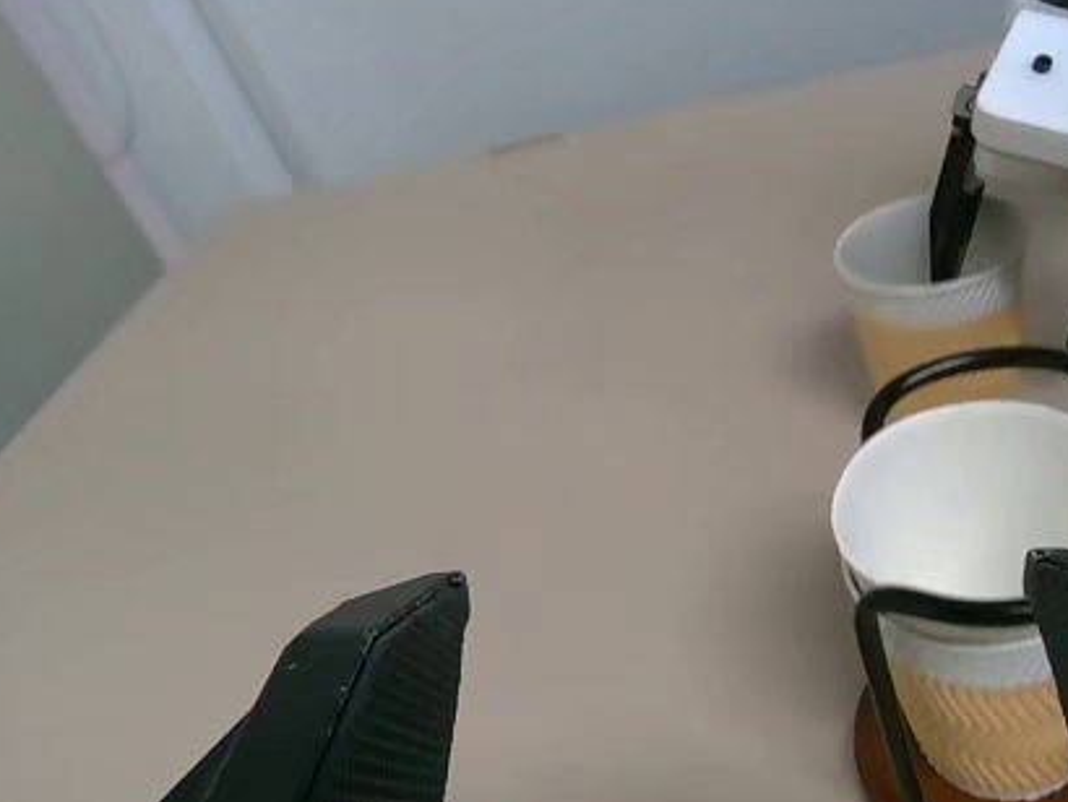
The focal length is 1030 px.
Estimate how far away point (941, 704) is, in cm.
26.0
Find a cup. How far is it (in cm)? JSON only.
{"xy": [946, 493], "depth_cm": 28.6}
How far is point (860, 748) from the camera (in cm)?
31.7
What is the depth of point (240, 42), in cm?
85.3
